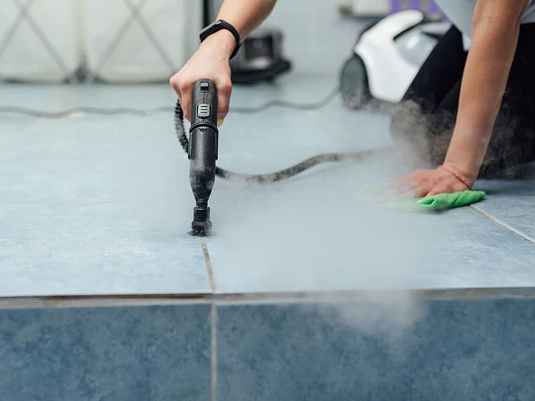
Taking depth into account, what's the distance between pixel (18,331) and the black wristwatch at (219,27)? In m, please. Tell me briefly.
It comes to 0.64 m.
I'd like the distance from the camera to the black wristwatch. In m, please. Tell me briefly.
The depth is 1.69 m.
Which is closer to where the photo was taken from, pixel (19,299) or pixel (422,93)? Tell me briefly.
Pixel (19,299) is in front.
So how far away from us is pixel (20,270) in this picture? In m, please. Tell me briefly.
Depth: 1.42 m.
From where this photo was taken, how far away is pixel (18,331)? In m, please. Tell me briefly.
Maybe 1.33 m.
